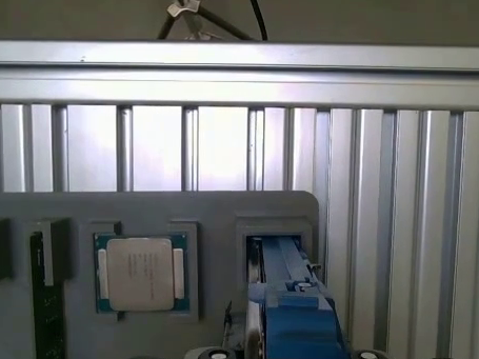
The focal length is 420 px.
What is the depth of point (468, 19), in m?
0.999
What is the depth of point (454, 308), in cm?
25.6
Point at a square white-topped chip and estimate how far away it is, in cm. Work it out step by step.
Location: (139, 263)
Opposite edges: (140, 238), (140, 310)
Apparent span = 310 - 238 = 72 px
True span ≈ 4.1 cm
Distance = focal length * true span / apparent span = 420 * 4.1 / 72 = 23.9 cm
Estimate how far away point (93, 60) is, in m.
0.242
